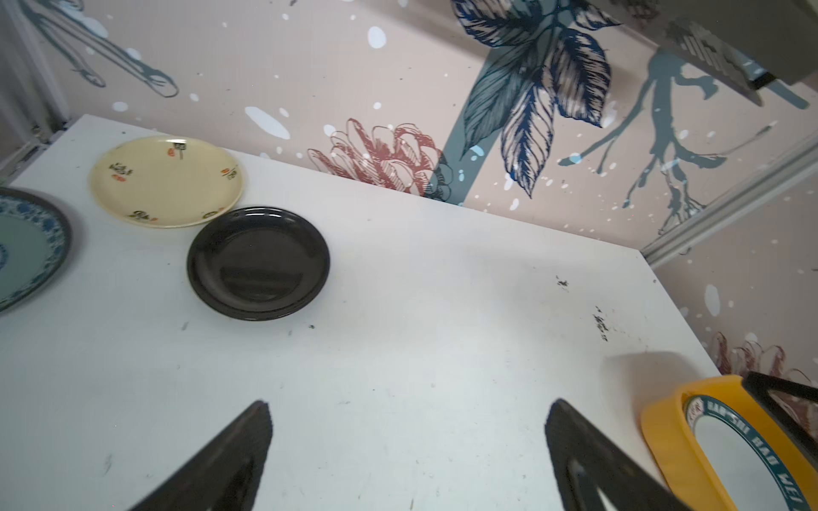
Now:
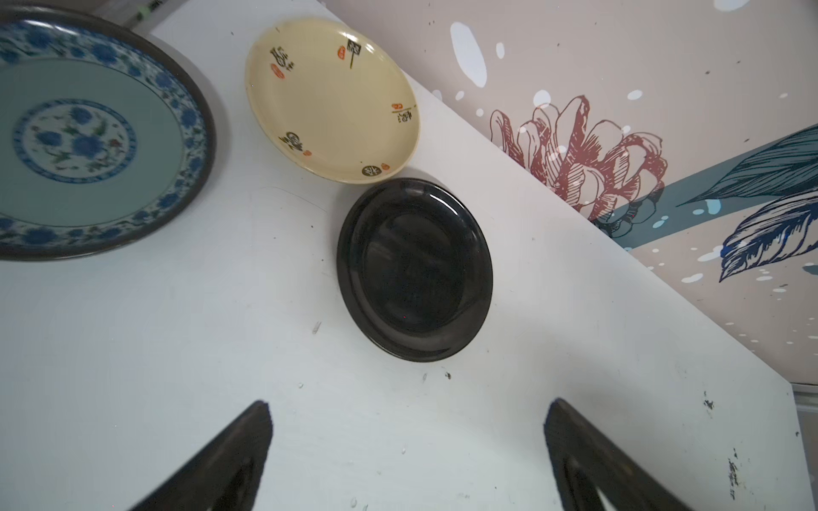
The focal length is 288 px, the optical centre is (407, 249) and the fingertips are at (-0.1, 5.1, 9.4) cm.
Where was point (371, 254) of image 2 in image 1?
[219, 266]
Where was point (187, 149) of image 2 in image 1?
[50, 243]
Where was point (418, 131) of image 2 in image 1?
[244, 180]
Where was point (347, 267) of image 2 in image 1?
[198, 281]
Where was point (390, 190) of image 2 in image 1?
[219, 222]
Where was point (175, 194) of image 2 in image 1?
[44, 273]
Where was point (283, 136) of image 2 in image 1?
[130, 214]
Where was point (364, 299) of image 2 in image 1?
[223, 295]
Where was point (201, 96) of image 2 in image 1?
[55, 208]
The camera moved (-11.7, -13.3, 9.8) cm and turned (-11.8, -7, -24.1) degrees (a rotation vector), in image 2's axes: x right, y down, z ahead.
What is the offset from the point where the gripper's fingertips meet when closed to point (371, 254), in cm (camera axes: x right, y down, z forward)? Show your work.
Match in image 1: (219, 266)
Lens distortion: small
Corrected for the turn = (219, 266) rotated by (11.8, 7, 24.1) degrees = (280, 140)
Parallax in y = 140 - 254 = -114 px
Pixels from centre = 140 - 249 = -109 px
Depth = (focal length × move down - pixels from centre × move ahead) / parallax = (288 × (-13.3) - (-109) × 9.8) / (-114) = (-3830.4 - (-1068.2)) / (-114) = -2762.2 / (-114) = 24.2 cm
Right of the camera = (x - centre x) × depth / focal length = (371 - 407) × 24.2 / 288 = -3.0 cm
Down from the camera = (y - centre y) × depth / focal length = (254 - 249) × 24.2 / 288 = 0.4 cm
Offset = (right, down, depth) - fingertips = (-3.0, 0.4, 24.2) - (-0.1, 5.1, 9.4) = (-2.9, -4.7, 14.8) cm
Is that point where the fingertips would close? no
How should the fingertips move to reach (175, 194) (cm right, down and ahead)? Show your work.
Match in image 1: (44, 273)
Lens distortion: small
Corrected for the turn = (44, 273) rotated by (11.8, 7, 24.1) degrees = (138, 83)
Parallax in y = 83 - 194 = -111 px
Pixels from centre = 83 - 249 = -166 px
Depth = (focal length × move down - pixels from centre × move ahead) / parallax = (288 × (-13.3) - (-166) × 9.8) / (-111) = (-3830.4 - (-1626.8)) / (-111) = -2203.6 / (-111) = 19.9 cm
Right of the camera ≈ -16.1 cm
Down from the camera ≈ -3.5 cm
Offset = (right, down, depth) - fingertips = (-16.1, -3.5, 19.9) - (-0.1, 5.1, 9.4) = (-16.0, -8.6, 10.5) cm
Is that point where the fingertips would close? no
